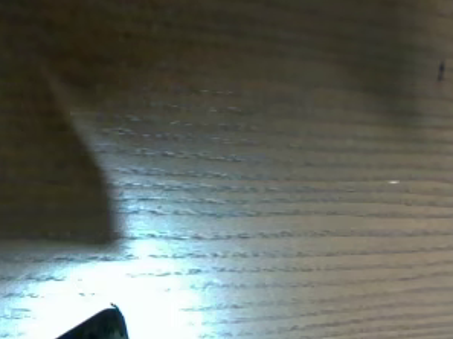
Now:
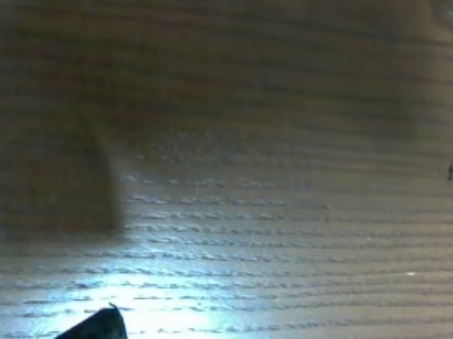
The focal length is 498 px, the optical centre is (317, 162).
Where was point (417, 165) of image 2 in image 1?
[405, 61]
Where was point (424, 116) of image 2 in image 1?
[415, 4]
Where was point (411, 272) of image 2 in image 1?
[394, 181]
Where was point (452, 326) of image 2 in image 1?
[435, 240]
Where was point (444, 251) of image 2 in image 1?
[430, 159]
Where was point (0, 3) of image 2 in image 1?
out of view
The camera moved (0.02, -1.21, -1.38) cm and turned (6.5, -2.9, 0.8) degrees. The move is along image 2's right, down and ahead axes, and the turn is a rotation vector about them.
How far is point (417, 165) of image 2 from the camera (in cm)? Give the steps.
In image 1: (405, 61)
Lens distortion: small
Corrected for the turn = (405, 61) rotated by (-6.5, 2.9, -0.8) degrees = (429, 117)
Disparity in y = 117 − 165 = -48 px
Pixels from centre = 117 − 162 = -45 px
Depth = (focal length × move down − pixels from centre × move ahead) ÷ disparity = (498 × (-1.21) − (-45) × (-1.38)) ÷ (-48) = (-602.58 − 62.1) ÷ (-48) = -664.68 ÷ (-48) = 13.8 cm
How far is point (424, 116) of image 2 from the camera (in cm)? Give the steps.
In image 1: (415, 4)
Lens distortion: small
Corrected for the turn = (415, 4) rotated by (-6.5, 2.9, -0.8) degrees = (436, 61)
Disparity in y = 61 − 116 = -55 px
Pixels from centre = 61 − 162 = -101 px
Depth = (focal length × move down − pixels from centre × move ahead) ÷ disparity = (498 × (-1.21) − (-101) × (-1.38)) ÷ (-55) = (-602.58 − 139.38) ÷ (-55) = -741.96 ÷ (-55) = 13.5 cm
